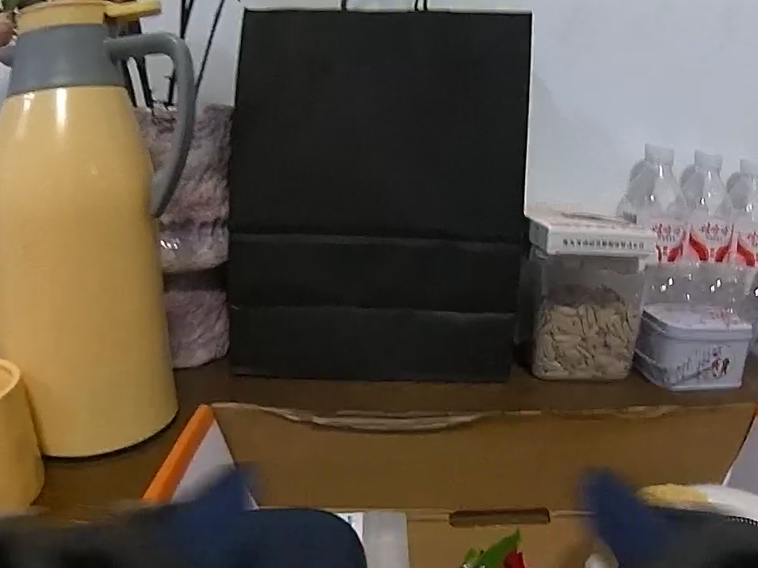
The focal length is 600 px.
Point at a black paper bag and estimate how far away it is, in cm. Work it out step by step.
Pixel: (377, 166)
Edge pixels: (231, 188), (523, 198)
Apparent size = sqrt((523 - 231)^2 + (198 - 188)^2) = 292 px
True size: about 24.7 cm
Depth = focal length * true size / apparent size = 600 * 24.7 / 292 = 50.8 cm
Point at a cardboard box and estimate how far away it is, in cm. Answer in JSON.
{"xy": [470, 479], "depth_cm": 32.0}
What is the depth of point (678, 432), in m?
0.319
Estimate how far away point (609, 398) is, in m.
0.507
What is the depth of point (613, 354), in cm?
52.7
